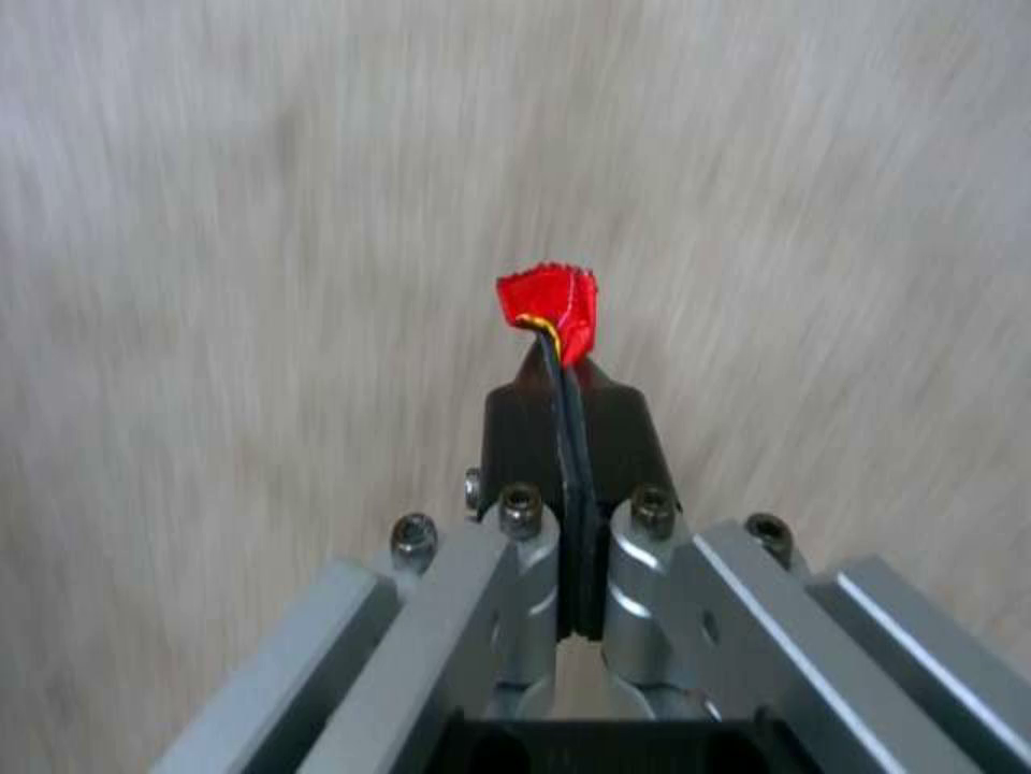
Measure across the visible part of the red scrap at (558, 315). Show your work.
Actual span ≈ 2.4 cm
Opposite edges: (503, 314), (596, 317)
Span in pixels = sqrt((596 - 503)^2 + (317 - 314)^2) = 93 px
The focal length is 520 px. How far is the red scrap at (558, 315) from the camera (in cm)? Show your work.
Depth = focal length * actual span / span in pixels = 520 * 2.4 / 93 = 13.4 cm
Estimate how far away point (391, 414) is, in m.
0.161
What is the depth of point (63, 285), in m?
0.173
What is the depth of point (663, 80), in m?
0.196
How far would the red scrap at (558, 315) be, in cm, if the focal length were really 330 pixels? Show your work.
Depth = focal length * actual span / span in pixels = 330 * 2.4 / 93 = 8.5 cm
